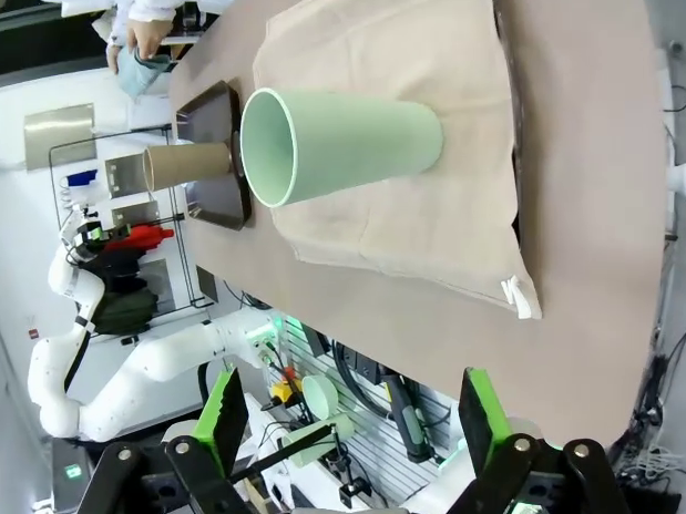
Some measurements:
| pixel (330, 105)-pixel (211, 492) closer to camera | pixel (211, 492) |
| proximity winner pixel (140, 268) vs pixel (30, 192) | pixel (30, 192) |
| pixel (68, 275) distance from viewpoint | 0.90 m |
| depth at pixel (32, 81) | 2.80 m |
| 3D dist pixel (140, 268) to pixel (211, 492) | 4.45 m |
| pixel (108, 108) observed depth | 3.34 m |
